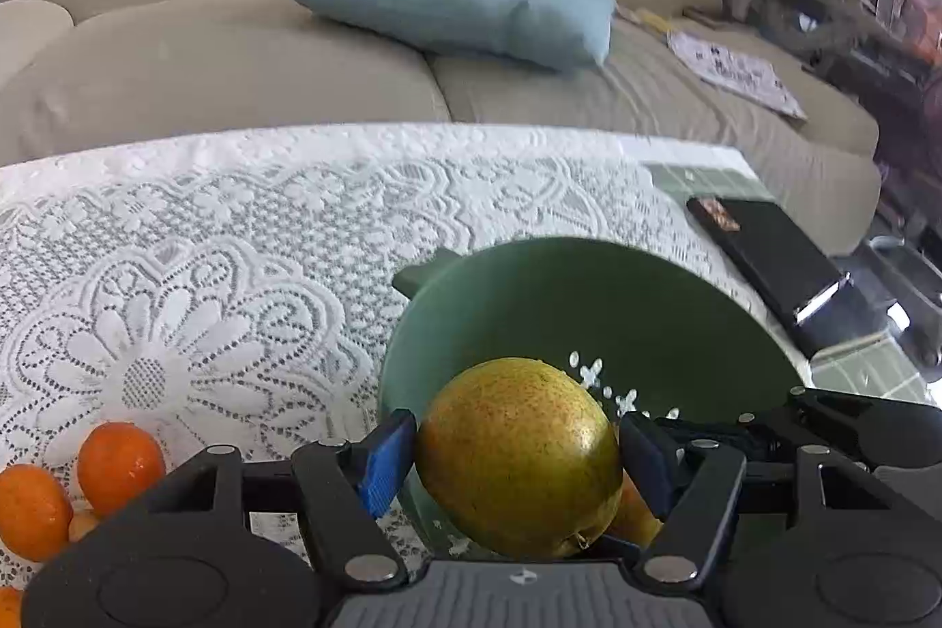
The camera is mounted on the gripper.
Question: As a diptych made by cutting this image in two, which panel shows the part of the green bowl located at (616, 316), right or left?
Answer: Right.

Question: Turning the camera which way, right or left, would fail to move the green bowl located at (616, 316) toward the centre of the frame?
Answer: Left.

